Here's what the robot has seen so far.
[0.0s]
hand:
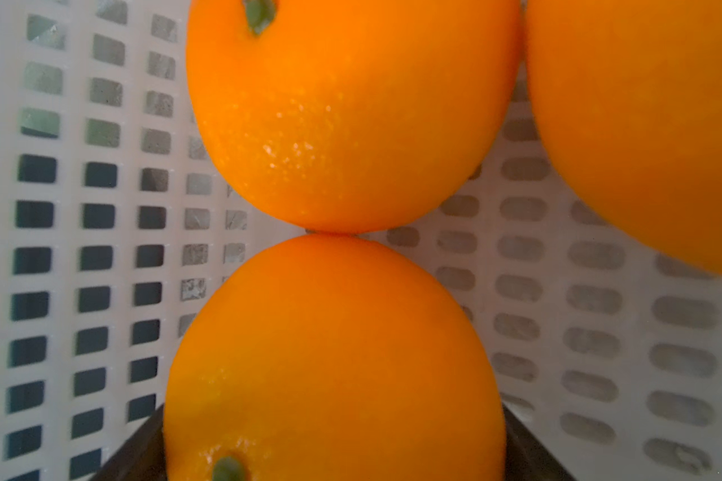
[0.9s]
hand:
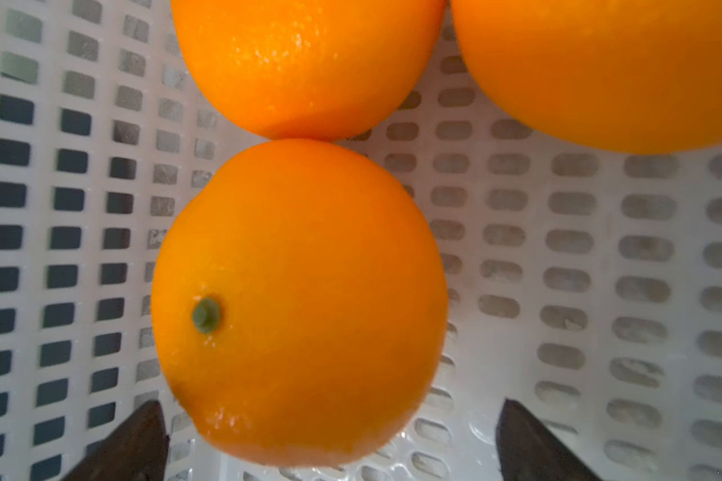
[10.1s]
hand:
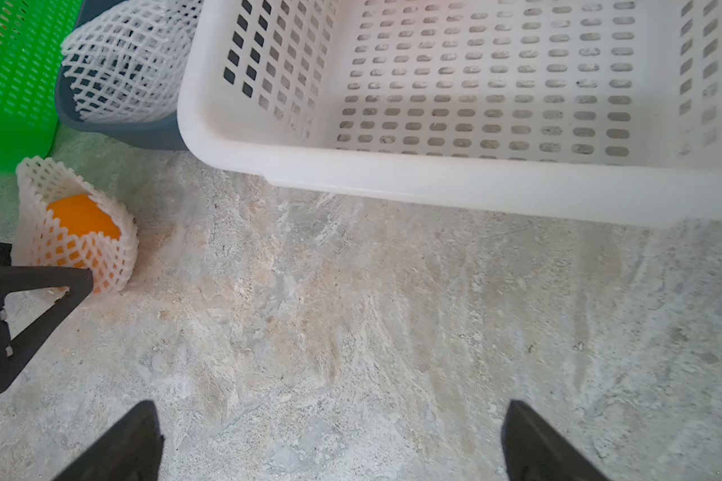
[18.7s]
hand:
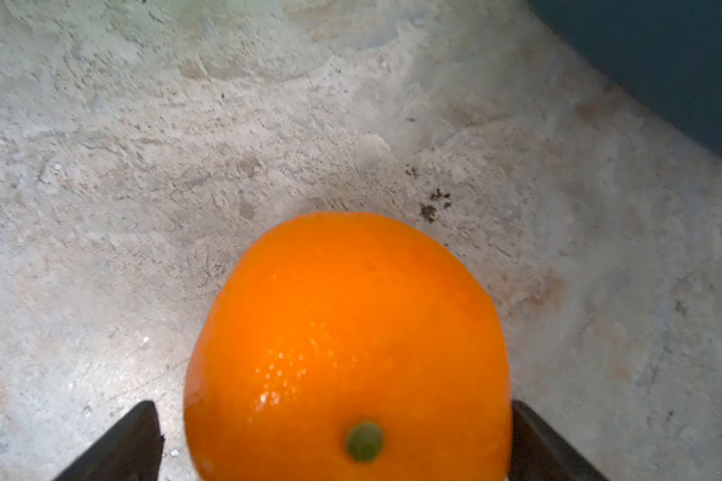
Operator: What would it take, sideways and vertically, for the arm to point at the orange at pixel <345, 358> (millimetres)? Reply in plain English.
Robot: It needs 3 millimetres right and 33 millimetres up.
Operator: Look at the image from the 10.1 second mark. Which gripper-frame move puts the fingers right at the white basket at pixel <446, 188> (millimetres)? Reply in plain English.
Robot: To get to the white basket at pixel <446, 188>: 43 millimetres right, 29 millimetres up and 65 millimetres forward.
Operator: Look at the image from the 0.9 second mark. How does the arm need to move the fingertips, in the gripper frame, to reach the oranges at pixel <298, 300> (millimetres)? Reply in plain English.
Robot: About 6 millimetres left, 40 millimetres up and 6 millimetres back.
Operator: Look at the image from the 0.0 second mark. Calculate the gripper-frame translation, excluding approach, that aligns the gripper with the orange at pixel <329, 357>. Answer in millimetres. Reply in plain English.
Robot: I'd say 0 millimetres right and 39 millimetres up.
